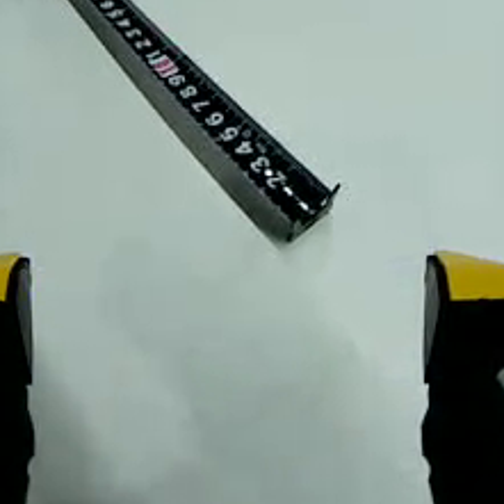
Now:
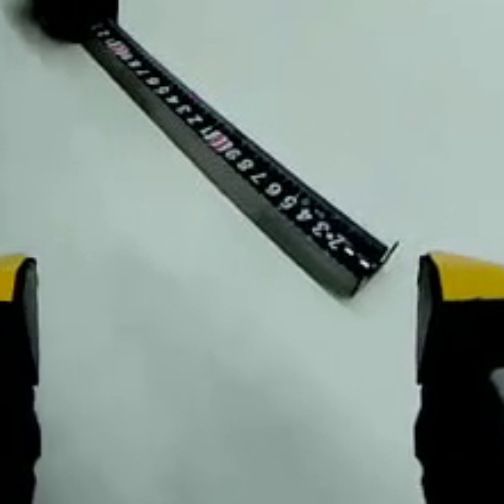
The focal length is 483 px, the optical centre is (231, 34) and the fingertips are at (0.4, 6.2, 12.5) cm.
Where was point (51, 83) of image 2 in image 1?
[11, 8]
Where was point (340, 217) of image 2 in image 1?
[284, 156]
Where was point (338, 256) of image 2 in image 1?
[277, 199]
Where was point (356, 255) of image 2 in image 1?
[295, 197]
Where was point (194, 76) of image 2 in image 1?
[154, 2]
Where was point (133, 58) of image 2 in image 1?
out of view
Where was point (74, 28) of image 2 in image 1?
out of view
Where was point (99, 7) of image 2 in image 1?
out of view
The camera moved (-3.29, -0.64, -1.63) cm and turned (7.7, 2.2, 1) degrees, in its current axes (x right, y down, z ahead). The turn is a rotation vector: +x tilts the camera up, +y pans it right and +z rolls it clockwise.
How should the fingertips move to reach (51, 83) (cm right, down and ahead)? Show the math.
Same point in image 1: (11, 8)
Lens distortion: too large to triangulate
Estimated depth ≈ 28.5 cm
Right of the camera ≈ -11.2 cm
Down from the camera ≈ 3.1 cm
Offset = (right, down, depth) - fingertips = (-11.2, 3.1, 28.5) - (0.4, 6.2, 12.5) = (-11.6, -3.1, 16.0) cm
Between the fingers? no
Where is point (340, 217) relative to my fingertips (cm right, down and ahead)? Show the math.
Same point in image 1: (284, 156)
Lens distortion: too large to triangulate
Estimated depth ≈ 20.1 cm
Right of the camera ≈ 4.9 cm
Down from the camera ≈ 8.2 cm
Offset = (right, down, depth) - fingertips = (4.9, 8.2, 20.1) - (0.4, 6.2, 12.5) = (4.5, 2.0, 7.6) cm
Between the fingers? no
